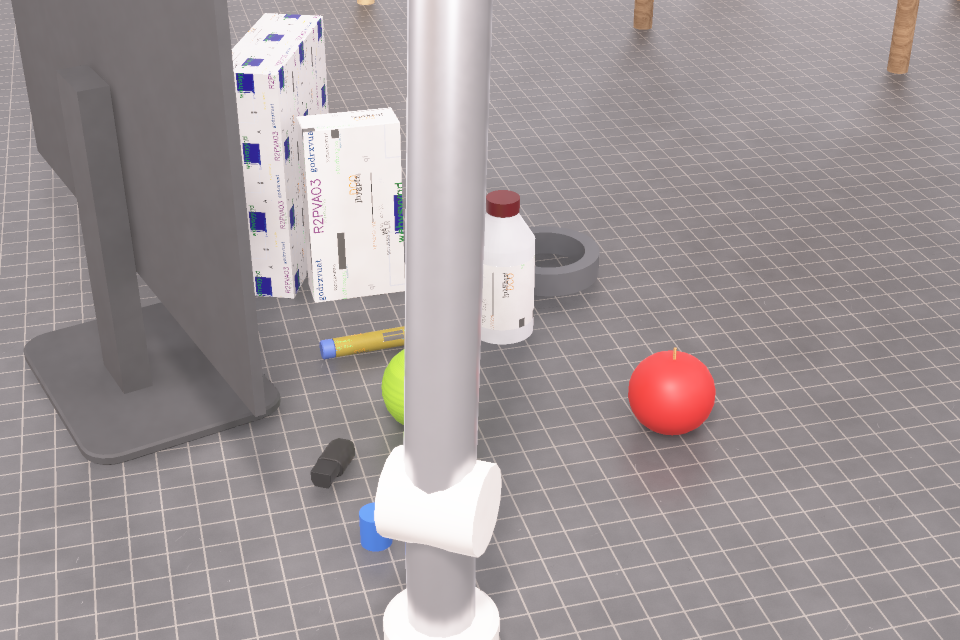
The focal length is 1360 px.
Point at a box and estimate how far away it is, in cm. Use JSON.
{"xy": [352, 203], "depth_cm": 126.8}
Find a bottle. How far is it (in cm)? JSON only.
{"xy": [507, 271], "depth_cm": 120.6}
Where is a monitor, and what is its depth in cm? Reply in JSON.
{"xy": [147, 222], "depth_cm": 104.4}
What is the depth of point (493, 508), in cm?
84.4
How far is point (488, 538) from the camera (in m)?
0.844
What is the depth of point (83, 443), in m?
1.092
